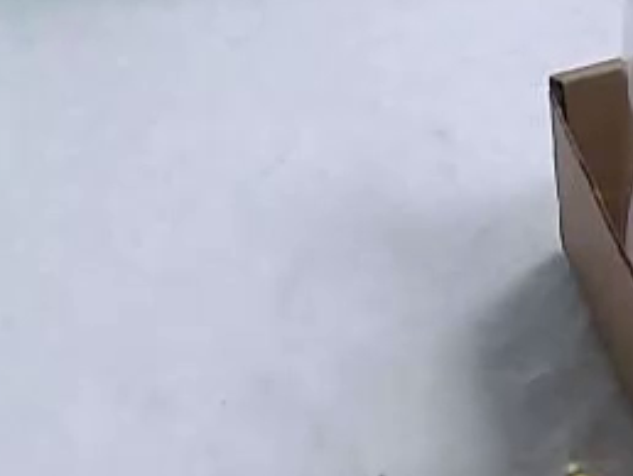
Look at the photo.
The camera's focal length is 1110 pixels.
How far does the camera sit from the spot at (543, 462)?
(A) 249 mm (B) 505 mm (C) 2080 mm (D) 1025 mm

(A) 249 mm

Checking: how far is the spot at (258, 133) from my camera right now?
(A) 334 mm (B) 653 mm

(A) 334 mm

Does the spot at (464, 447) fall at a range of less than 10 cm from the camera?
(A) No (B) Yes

(A) No

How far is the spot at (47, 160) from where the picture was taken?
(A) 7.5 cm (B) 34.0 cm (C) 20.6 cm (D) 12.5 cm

(B) 34.0 cm

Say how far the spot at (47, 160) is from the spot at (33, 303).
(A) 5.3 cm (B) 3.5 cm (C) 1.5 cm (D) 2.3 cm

(A) 5.3 cm

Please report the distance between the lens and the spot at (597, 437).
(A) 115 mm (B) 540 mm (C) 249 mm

(C) 249 mm

